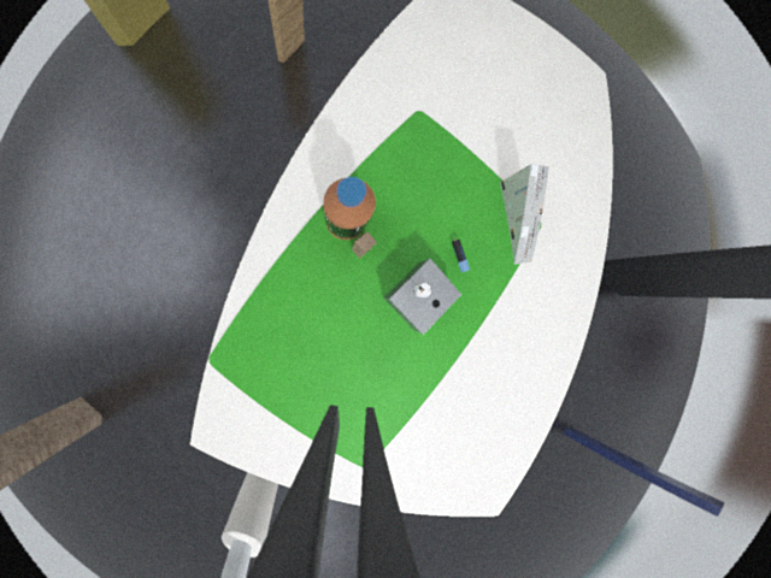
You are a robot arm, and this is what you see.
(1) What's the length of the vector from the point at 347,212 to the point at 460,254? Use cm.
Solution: 19.8 centimetres
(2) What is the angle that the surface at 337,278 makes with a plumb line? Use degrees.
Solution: 90°
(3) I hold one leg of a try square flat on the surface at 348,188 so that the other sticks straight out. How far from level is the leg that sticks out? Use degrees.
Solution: 90°
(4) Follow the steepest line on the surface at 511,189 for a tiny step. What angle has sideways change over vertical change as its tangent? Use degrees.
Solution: 0°
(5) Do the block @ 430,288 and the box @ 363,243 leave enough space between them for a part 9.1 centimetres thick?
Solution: No
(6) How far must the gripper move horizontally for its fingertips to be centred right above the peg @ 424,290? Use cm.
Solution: 11.8 centimetres
